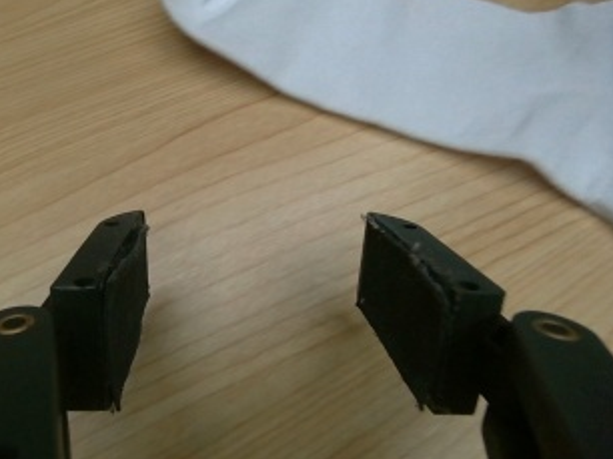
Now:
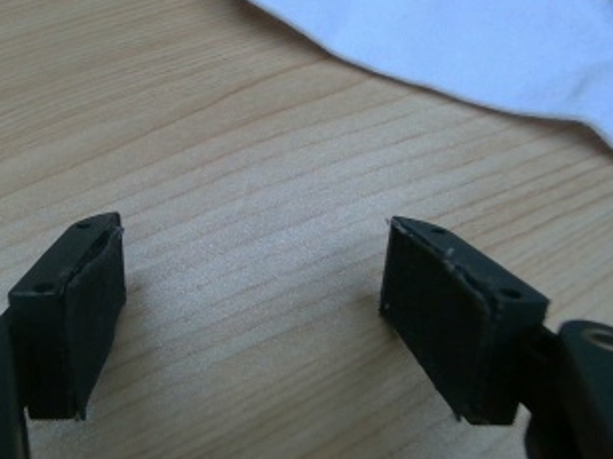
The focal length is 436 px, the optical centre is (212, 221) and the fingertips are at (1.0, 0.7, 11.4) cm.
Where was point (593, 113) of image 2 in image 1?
[536, 149]
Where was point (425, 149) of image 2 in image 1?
[374, 188]
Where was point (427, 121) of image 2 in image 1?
[375, 159]
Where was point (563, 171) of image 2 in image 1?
[508, 209]
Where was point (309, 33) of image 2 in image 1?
[255, 70]
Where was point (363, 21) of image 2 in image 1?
[312, 55]
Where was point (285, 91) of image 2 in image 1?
[233, 131]
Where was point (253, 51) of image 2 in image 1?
[201, 89]
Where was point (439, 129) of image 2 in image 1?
[387, 167]
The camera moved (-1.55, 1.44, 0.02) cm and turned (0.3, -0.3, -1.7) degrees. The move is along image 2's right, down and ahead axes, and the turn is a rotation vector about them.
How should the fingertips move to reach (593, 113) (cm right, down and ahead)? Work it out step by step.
Match in image 1: (536, 149)
Lens distortion: small
Corrected for the turn = (536, 149) rotated by (-0.3, 0.3, 1.7) degrees = (541, 161)
Disparity in x = 541 - 593 = -52 px
Pixels from centre = 541 - 212 = 329 px
Depth = (focal length · move right - pixels from centre · move ahead) / disparity = (436 · (-1.55) - 329 · 0.02) / (-52) = (-675.8 - 6.58) / (-52) = -682.38 / (-52) = 13.1 cm
Right of the camera ≈ 11.6 cm
Down from the camera ≈ -3.3 cm
From the fingertips = (right, down, depth) - fingertips = (11.6, -3.3, 13.1) - (1.0, 0.7, 11.4) = (10.6, -4.0, 1.7) cm
Between the fingers? no
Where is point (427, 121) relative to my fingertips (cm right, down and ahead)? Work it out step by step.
Match in image 1: (375, 159)
Lens distortion: small
Corrected for the turn = (375, 159) rotated by (-0.3, 0.3, 1.7) degrees = (379, 166)
Disparity in x = 379 - 427 = -48 px
Pixels from centre = 379 - 212 = 167 px
Depth = (focal length · move right - pixels from centre · move ahead) / disparity = (436 · (-1.55) - 167 · 0.02) / (-48) = (-675.8 - 3.34) / (-48) = -679.14 / (-48) = 14.1 cm
Right of the camera = (x - centre x) · depth / focal length = (427 - 212) · 14.1 / 436 = 7.0 cm
Down from the camera = (y - centre y) · depth / focal length = (121 - 221) · 14.1 / 436 = -3.2 cm
From the fingertips = (right, down, depth) - fingertips = (7.0, -3.2, 14.1) - (1.0, 0.7, 11.4) = (6.0, -3.9, 2.7) cm
Between the fingers? no
